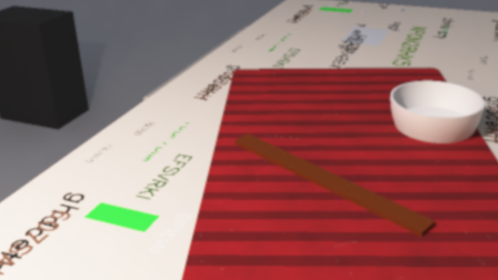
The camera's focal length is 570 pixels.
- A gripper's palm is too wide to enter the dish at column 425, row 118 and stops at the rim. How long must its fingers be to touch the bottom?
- 3 cm
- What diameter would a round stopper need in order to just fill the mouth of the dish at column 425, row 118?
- 10 cm
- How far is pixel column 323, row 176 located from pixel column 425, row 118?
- 14 cm
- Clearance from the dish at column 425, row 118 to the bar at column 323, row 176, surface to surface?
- 12 cm
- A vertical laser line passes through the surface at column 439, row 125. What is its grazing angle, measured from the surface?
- 8 degrees
